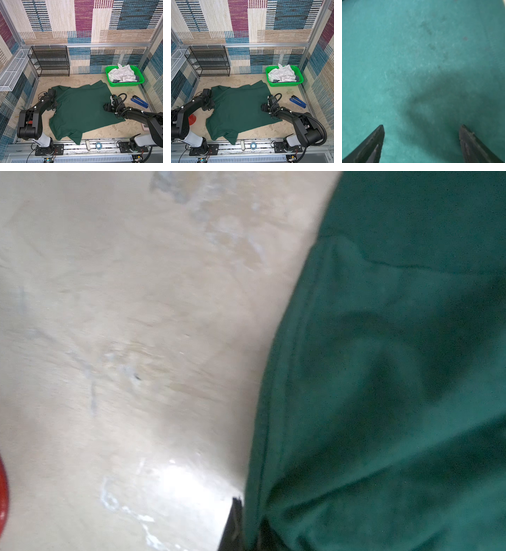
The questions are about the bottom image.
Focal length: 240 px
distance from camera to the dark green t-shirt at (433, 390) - 10.5 cm
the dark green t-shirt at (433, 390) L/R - right
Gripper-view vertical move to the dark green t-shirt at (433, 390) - up
